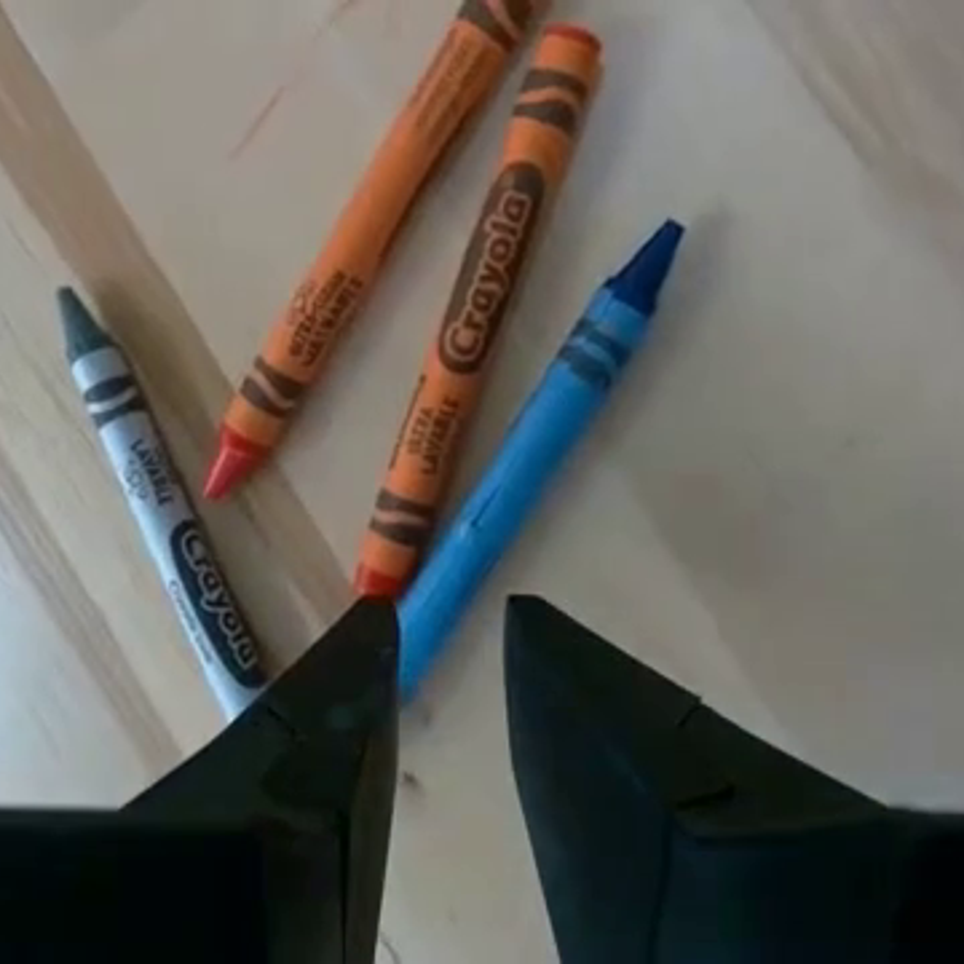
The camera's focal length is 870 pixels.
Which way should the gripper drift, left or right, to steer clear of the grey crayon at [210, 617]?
Right
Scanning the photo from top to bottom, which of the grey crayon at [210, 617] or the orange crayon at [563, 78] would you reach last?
The grey crayon
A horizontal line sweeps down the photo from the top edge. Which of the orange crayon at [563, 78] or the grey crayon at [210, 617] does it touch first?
The orange crayon
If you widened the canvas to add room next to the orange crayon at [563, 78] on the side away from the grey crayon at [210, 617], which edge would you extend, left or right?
Right
